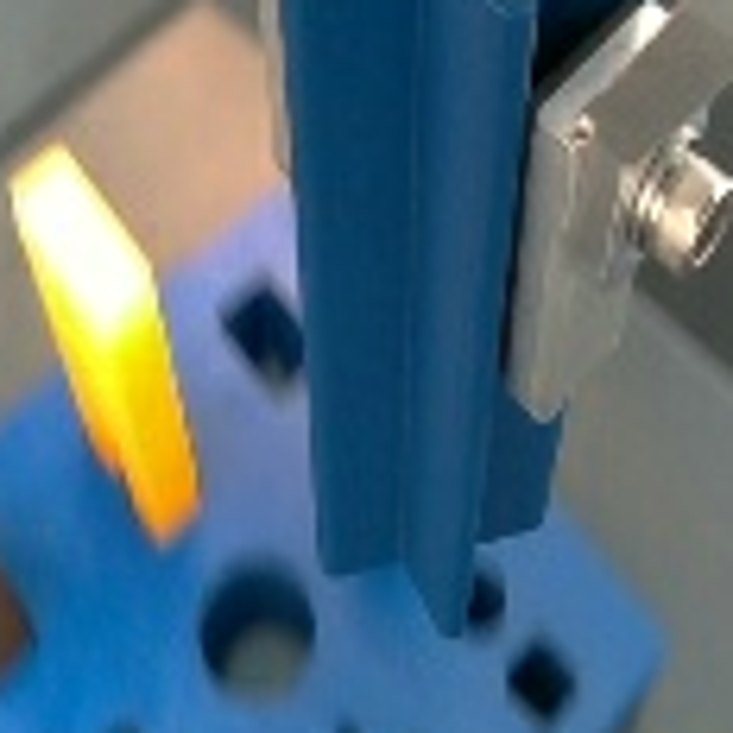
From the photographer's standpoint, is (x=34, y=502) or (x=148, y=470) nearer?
(x=148, y=470)

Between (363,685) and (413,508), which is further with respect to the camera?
(363,685)

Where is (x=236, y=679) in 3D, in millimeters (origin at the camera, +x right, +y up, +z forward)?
(-53, -96, 401)

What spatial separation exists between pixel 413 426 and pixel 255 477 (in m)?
0.243

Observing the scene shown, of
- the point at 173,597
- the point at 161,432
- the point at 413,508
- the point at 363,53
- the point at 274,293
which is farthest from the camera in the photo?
the point at 274,293

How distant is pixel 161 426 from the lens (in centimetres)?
33.8

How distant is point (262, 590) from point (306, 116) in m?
0.287

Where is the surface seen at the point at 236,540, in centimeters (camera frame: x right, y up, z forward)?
(-4.9, -5.0, 37.7)

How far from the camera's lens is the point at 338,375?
14.5 cm

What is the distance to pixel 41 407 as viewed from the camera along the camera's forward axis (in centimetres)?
40.1

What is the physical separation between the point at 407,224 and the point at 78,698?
26.5 centimetres

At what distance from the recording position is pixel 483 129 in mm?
108

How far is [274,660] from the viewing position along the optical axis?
1.329ft

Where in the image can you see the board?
[552, 710]

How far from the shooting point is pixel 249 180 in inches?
20.55

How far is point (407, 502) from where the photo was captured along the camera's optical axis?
16.5 cm

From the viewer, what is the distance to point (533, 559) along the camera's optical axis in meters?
0.373

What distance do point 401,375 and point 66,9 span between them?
1.499 ft
